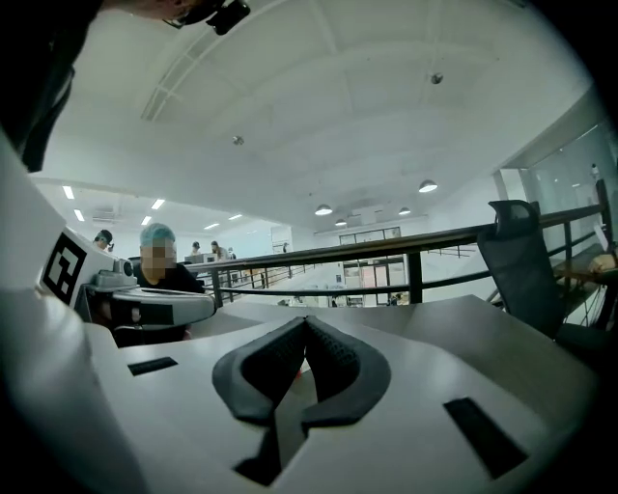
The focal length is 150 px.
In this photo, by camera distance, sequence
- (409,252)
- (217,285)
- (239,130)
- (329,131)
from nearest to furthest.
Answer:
(409,252), (217,285), (239,130), (329,131)

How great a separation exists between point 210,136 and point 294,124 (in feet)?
5.837

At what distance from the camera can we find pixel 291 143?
3.026 meters

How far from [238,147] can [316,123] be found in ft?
5.951

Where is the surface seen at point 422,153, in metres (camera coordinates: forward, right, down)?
(3.208, 3.444, -2.672)

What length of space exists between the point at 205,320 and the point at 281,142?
3631mm

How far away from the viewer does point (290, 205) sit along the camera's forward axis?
5.200 metres

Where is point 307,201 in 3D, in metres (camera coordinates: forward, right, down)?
(5.820, 0.081, -1.769)

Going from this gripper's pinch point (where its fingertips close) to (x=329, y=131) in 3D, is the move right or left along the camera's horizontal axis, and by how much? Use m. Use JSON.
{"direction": "right", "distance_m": 0.556}

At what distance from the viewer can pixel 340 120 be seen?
2.514m

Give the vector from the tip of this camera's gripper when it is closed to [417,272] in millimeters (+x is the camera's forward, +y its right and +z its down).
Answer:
(461, 520, 76)

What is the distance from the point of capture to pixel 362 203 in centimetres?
581.8

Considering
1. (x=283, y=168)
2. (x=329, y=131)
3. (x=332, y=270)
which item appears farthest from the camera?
(x=332, y=270)

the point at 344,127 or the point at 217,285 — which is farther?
the point at 344,127

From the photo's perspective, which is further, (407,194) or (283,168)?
(407,194)

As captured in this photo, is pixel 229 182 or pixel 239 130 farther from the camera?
pixel 229 182

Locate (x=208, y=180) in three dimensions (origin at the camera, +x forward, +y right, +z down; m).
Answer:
(2.526, -1.989, -1.300)

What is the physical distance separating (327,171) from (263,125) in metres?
2.359

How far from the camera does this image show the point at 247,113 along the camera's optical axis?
6.757 ft

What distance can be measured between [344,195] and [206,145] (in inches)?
191.80

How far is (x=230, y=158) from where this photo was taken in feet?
9.370

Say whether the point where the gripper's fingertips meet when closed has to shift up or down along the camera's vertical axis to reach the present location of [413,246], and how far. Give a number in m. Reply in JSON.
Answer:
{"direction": "up", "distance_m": 0.044}

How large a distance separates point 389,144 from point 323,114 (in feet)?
6.615

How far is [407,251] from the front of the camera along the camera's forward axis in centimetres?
58.4

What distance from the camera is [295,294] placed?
825 millimetres

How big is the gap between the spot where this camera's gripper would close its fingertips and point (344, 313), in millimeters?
514

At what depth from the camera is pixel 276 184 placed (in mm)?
4371
